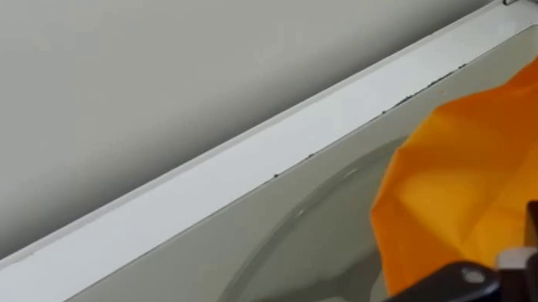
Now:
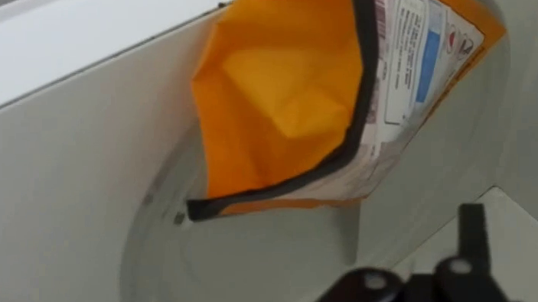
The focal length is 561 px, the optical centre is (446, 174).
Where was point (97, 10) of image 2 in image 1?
[196, 185]
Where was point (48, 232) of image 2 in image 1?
out of view
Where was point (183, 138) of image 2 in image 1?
[245, 263]
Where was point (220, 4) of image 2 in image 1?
[274, 174]
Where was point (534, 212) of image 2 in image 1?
hidden
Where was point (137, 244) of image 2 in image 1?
out of view
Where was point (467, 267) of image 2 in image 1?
on the gripper
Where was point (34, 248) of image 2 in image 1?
out of view
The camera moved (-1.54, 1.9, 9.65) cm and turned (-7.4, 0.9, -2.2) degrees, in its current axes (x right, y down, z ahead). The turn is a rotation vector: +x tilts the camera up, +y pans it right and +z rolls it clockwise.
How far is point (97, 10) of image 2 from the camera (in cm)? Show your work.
Match in image 1: (196, 185)
Lens distortion: small
Without the rotation = (196, 185) rotated by (7.4, -0.9, 2.2) degrees = (185, 102)
Parallax in y = 102 - 10 = 92 px
Pixels from centre = 102 - 174 = -72 px
Depth = (focal length × move down - pixels from centre × move ahead) / parallax = (561 × 1.9 - (-72) × 9.65) / 92 = (1065.9 - (-694.8)) / 92 = 1760.7 / 92 = 19.1 cm
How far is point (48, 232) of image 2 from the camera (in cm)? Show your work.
Match in image 1: out of view, so can't triangulate
Depth by eye ≈ 20.7 cm
